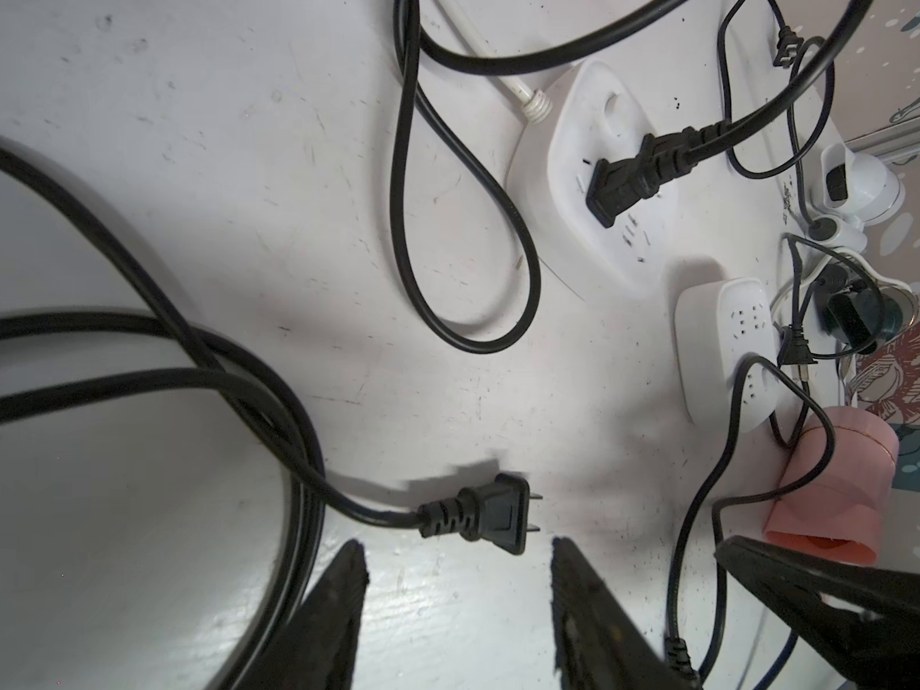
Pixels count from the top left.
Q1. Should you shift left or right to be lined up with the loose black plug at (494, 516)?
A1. right

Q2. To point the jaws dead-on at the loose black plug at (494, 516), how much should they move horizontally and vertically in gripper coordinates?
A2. 0.6 inches to the right, 1.6 inches down

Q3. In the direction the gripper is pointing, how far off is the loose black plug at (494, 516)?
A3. 1.7 inches

